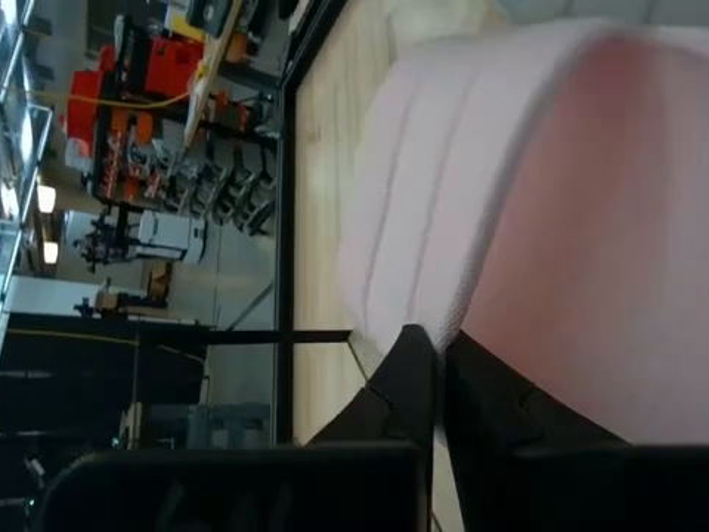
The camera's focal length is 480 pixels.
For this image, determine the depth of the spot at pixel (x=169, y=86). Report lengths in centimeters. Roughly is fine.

279 cm or so.

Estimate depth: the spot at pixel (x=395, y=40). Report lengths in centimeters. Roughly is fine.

About 46 cm from the camera.

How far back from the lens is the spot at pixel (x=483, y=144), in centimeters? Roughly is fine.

10 cm or so.

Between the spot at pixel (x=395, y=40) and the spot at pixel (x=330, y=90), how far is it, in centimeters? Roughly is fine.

approx 16 cm

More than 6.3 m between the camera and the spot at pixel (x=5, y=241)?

no

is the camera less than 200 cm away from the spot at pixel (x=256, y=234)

no

